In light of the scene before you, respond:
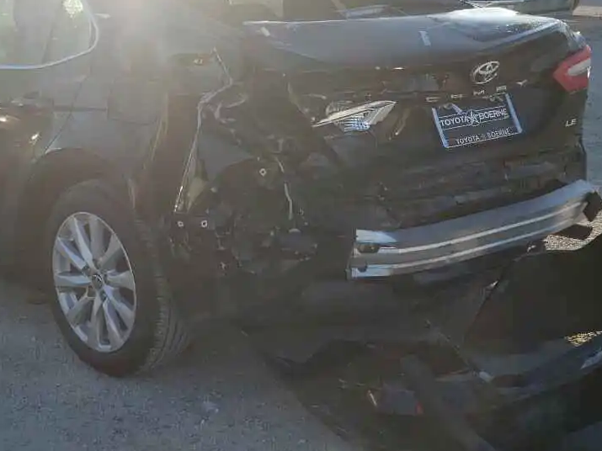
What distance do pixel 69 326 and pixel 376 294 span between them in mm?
1505

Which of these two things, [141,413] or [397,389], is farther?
[141,413]

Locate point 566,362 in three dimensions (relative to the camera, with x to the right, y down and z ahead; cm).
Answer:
(85, 43, 365)

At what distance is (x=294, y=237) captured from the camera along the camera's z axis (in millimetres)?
3736

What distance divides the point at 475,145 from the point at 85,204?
152 centimetres

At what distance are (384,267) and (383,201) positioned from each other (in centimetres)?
22

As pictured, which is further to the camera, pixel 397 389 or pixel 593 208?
pixel 593 208

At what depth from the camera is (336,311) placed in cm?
375

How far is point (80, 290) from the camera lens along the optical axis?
4498mm

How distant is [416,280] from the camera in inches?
148

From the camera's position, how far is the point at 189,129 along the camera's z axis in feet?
12.7

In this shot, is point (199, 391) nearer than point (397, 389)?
No

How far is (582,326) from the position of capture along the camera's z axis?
4.23 m

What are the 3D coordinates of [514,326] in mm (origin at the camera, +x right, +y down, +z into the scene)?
(776, 362, 4128)

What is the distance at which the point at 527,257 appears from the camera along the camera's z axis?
13.2 ft

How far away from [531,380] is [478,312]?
1.25 feet

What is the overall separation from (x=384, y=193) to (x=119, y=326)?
1.27 m

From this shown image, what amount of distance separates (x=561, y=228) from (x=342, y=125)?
105 centimetres

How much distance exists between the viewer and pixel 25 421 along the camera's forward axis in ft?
13.7

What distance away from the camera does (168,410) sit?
13.9ft

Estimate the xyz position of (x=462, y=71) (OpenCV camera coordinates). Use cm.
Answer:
(58, -55, 394)
